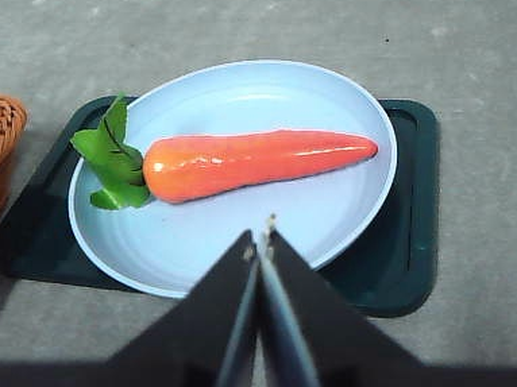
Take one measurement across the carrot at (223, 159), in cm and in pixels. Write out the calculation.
Actual size ~ 12.3 cm
Endpoints: (143, 176), (348, 134)
Size in the image = sqrt((348 - 143)**2 + (176 - 134)**2) = 209 px
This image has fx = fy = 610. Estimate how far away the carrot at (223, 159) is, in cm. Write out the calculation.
Distance = focal length * actual size / size in the image = 610 * 12.3 / 209 = 35.9 cm
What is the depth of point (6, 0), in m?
0.650
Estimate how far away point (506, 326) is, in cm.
28.9
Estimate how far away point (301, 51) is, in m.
0.488
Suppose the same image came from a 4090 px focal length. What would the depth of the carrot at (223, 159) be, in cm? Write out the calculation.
Distance = focal length * actual size / size in the image = 4090 * 12.3 / 209 = 240.7 cm
